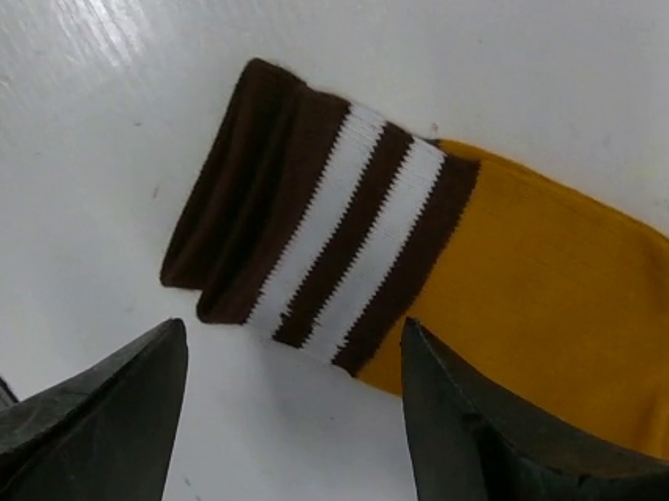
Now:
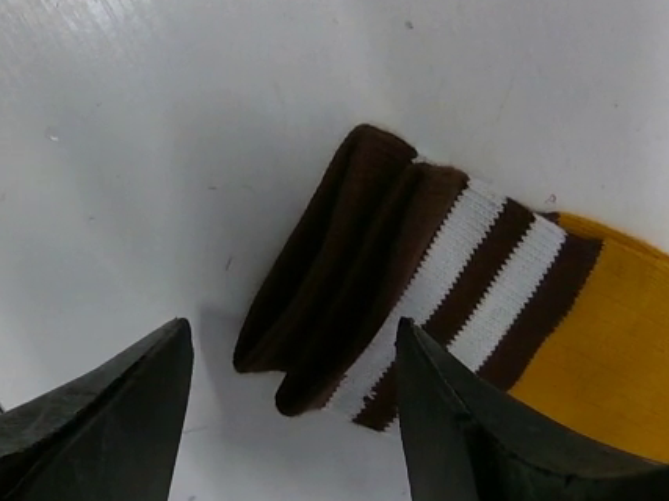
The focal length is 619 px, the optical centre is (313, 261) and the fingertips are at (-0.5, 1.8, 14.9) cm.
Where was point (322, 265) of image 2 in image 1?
[228, 185]
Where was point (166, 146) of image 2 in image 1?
[98, 87]
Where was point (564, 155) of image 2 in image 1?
[438, 86]
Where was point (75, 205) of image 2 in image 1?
[24, 142]
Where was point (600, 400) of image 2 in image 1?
[497, 315]
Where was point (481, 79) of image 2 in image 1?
[355, 17]
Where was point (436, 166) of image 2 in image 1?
[318, 92]
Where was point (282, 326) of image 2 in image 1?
[197, 242]
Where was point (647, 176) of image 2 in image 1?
[516, 103]
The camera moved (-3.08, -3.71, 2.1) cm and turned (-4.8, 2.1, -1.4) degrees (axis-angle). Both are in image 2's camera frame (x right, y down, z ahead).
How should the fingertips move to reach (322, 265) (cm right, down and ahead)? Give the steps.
Match in image 1: (228, 185)
Lens distortion: small
Corrected for the turn = (228, 185) rotated by (4.8, -2.1, 1.4) degrees = (206, 129)
Parallax in y = 129 − 265 = -136 px
Pixels from centre = 129 − 261 = -132 px
Depth = (focal length × move down − pixels from centre × move ahead) ÷ parallax = (619 × (-3.71) − (-132) × 2.1) ÷ (-136) = (-2296.49 − (-277.2)) ÷ (-136) = -2019.29 ÷ (-136) = 14.8 cm
Right of the camera = (x − centre x) × depth ÷ focal length = (322 − 313) × 14.8 ÷ 619 = 0.2 cm
Down from the camera = (y − centre y) × depth ÷ focal length = (265 − 261) × 14.8 ÷ 619 = 0.1 cm
Offset = (right, down, depth) − fingertips = (0.2, 0.1, 14.8) − (-0.5, 1.8, 14.9) = (0.7, -1.7, -0.1) cm
Between the fingers? maybe
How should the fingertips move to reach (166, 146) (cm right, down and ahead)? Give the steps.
Match in image 1: (98, 87)
Lens distortion: small
Corrected for the turn = (98, 87) rotated by (4.8, -2.1, 1.4) degrees = (71, 21)
Parallax in y = 21 − 146 = -125 px
Pixels from centre = 21 − 261 = -240 px
Depth = (focal length × move down − pixels from centre × move ahead) ÷ parallax = (619 × (-3.71) − (-240) × 2.1) ÷ (-125) = (-2296.49 − (-504)) ÷ (-125) = -1792.49 ÷ (-125) = 14.3 cm
Right of the camera = (x − centre x) × depth ÷ focal length = (166 − 313) × 14.3 ÷ 619 = -3.4 cm
Down from the camera = (y − centre y) × depth ÷ focal length = (146 − 261) × 14.3 ÷ 619 = -2.7 cm
Offset = (right, down, depth) − fingertips = (-3.4, -2.7, 14.3) − (-0.5, 1.8, 14.9) = (-2.9, -4.5, -0.6) cm
Between the fingers? no
